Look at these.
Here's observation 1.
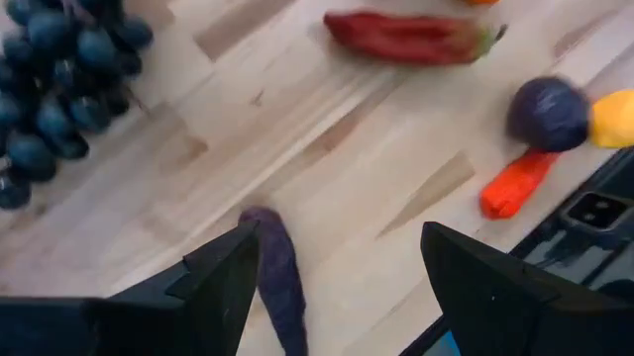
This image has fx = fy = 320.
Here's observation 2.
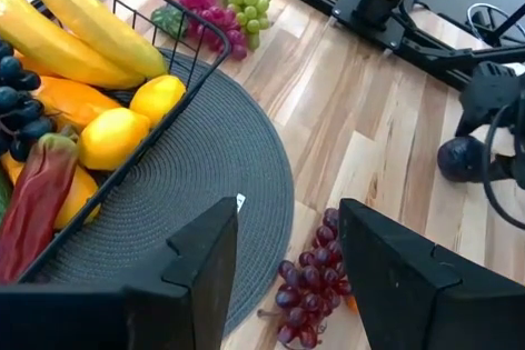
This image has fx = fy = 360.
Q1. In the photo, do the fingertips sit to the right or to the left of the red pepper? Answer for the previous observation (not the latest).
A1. left

